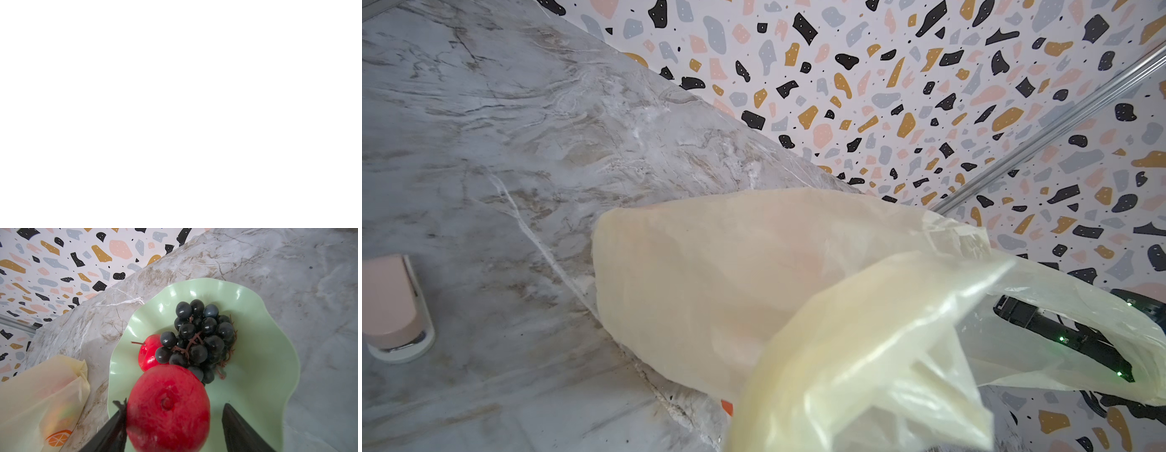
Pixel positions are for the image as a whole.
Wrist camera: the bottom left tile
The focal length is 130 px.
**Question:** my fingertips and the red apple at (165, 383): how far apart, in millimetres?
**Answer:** about 31 mm

